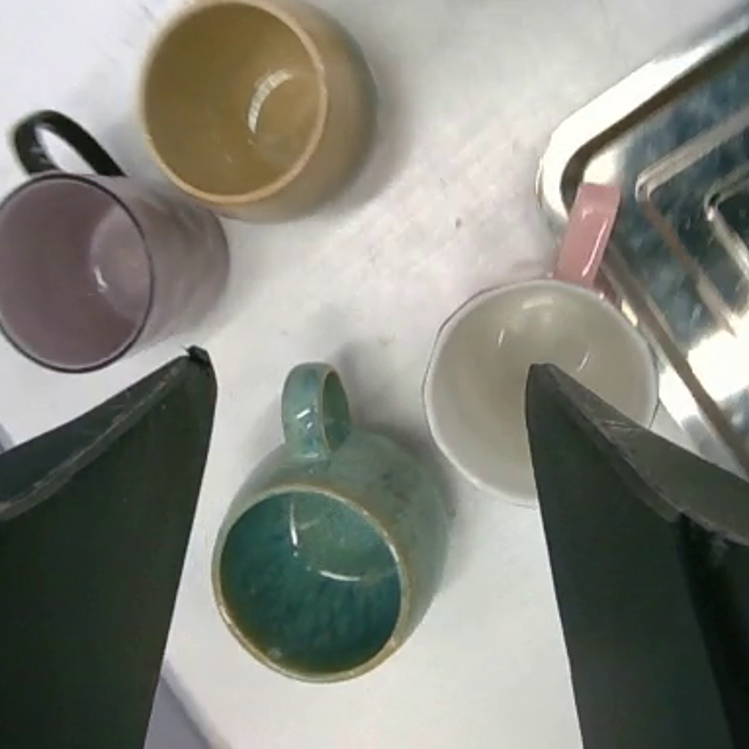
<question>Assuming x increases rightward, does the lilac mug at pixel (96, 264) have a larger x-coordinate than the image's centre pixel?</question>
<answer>no</answer>
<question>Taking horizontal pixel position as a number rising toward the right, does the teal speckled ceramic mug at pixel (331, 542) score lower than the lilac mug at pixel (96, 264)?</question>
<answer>no</answer>
